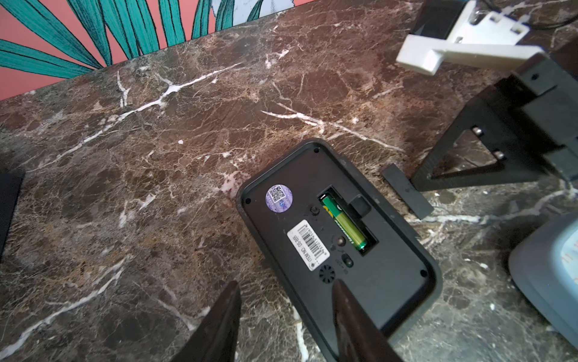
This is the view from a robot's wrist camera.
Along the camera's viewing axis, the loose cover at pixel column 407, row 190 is 8.0 in out.
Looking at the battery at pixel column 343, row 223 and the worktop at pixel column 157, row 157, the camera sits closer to the battery.
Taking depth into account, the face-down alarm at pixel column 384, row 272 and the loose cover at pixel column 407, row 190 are 3.5 in apart.
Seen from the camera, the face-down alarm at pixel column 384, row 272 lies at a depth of 5.9 in.
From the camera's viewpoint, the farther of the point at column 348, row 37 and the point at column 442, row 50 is the point at column 348, row 37.
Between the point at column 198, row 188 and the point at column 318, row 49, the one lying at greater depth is the point at column 318, row 49.
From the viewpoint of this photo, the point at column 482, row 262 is 7.0 in away.
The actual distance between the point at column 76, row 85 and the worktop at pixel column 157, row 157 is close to 7.7 in.
